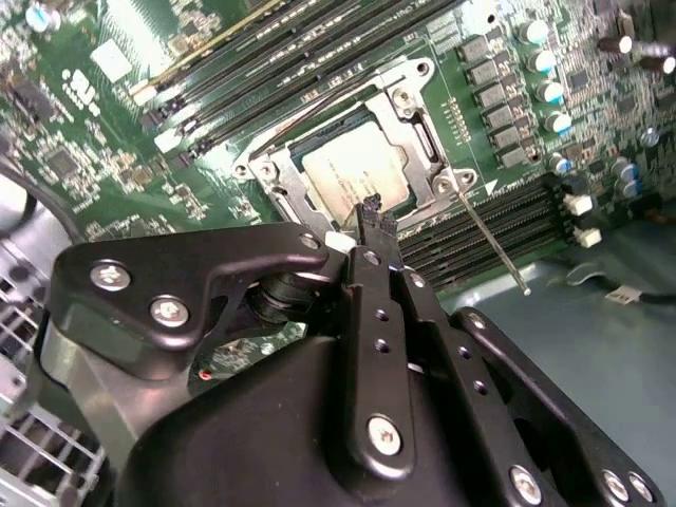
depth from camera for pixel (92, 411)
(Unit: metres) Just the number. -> 0.069
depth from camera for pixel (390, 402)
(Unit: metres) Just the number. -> 0.072
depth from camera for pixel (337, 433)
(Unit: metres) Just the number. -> 0.065
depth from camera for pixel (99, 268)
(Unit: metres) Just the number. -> 0.072
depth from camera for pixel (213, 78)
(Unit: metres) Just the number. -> 0.177
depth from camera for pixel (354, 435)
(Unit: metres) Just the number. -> 0.062
